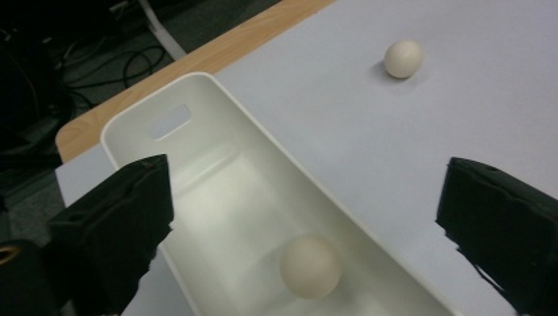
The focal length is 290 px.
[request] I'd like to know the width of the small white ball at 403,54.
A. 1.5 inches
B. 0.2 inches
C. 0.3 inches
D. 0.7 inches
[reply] A.
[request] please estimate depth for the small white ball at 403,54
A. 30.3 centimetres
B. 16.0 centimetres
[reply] A.
